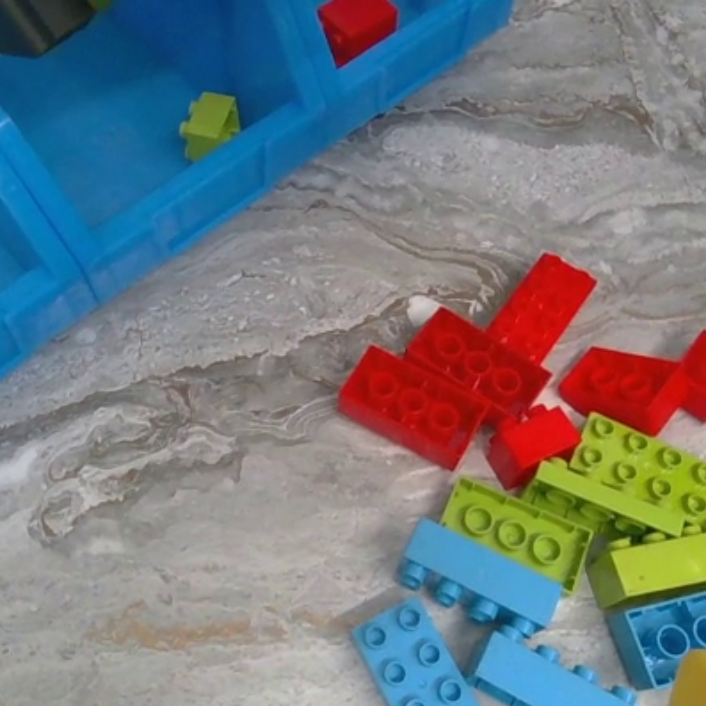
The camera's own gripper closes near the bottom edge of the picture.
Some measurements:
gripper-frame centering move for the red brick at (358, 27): right 0.021 meters, then up 0.109 meters
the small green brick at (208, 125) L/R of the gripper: left
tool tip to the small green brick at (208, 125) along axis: 0.346 meters
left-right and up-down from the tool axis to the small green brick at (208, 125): left 0.062 meters, then up 0.057 meters
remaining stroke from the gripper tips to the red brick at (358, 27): 0.406 meters
